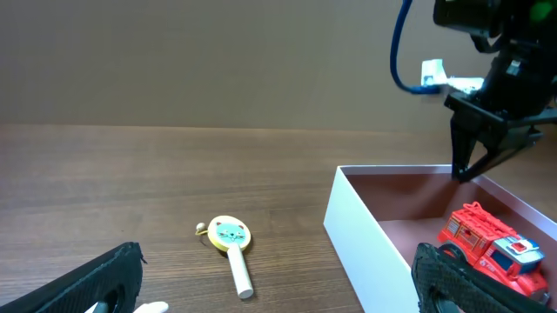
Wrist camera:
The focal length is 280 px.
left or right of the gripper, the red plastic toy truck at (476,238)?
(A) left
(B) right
B
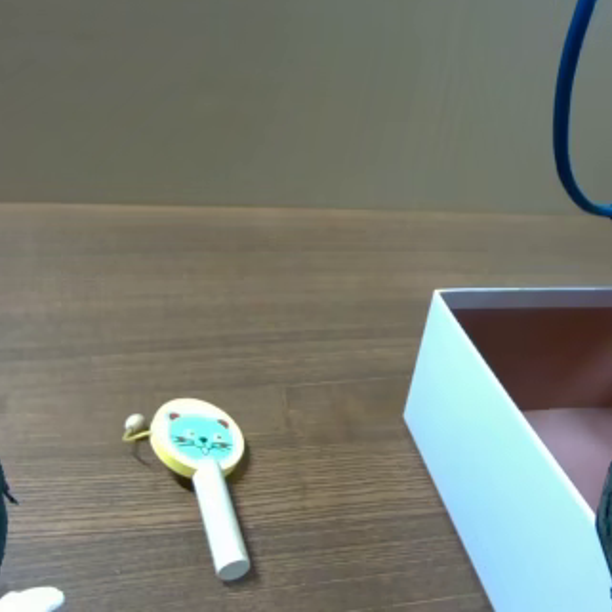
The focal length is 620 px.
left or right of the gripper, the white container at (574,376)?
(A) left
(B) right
B
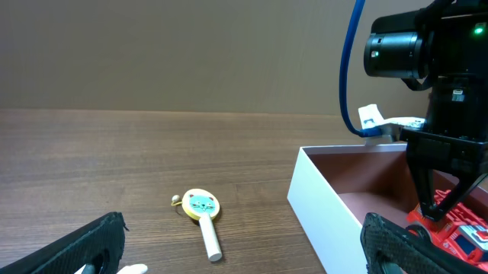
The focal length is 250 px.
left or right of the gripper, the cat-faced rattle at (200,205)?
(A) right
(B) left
B
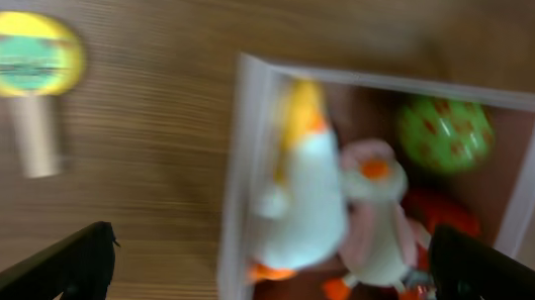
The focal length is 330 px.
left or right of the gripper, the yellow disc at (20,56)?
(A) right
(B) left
B
